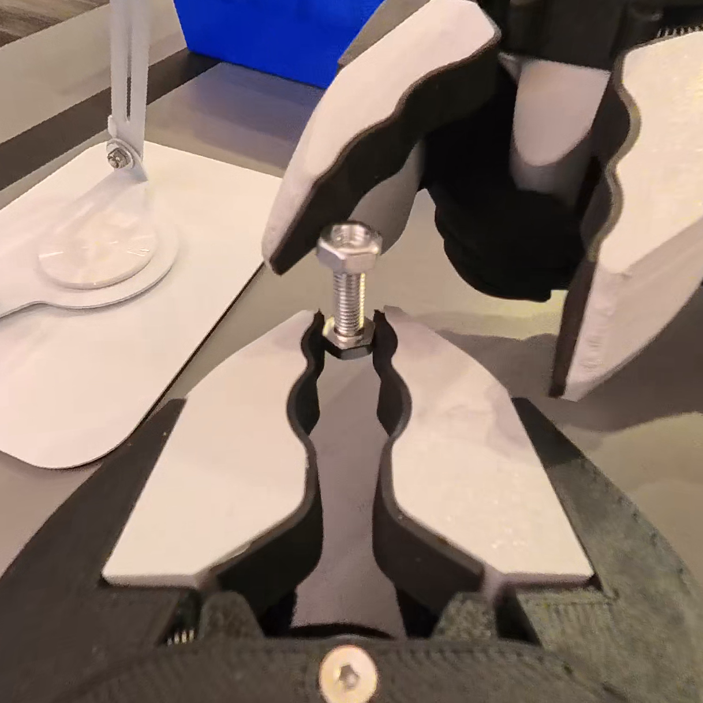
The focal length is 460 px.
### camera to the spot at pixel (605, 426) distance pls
21.9 centimeters

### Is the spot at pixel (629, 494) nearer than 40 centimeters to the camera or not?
yes

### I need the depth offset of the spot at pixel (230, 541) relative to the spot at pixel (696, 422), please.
-15.6 centimeters

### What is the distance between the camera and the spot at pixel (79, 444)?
20.0 centimeters

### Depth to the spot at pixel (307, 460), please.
7.9 centimeters

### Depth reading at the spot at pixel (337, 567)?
17.7 centimeters

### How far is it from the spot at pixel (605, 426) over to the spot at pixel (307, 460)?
18.9 centimeters

